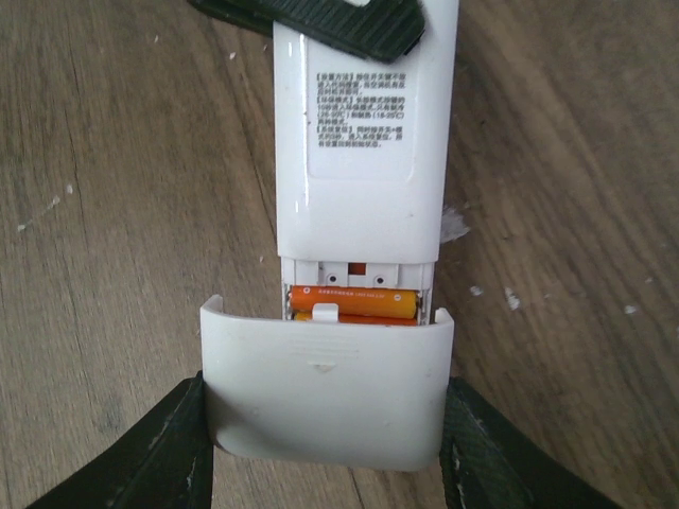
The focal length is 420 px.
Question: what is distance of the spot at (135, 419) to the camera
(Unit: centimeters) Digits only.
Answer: 17.6

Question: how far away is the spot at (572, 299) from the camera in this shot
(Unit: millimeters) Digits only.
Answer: 185

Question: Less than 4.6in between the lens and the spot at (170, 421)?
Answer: Yes.

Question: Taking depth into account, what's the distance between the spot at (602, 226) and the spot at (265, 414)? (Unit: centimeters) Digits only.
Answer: 18.1

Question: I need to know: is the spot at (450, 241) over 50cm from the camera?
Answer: No.

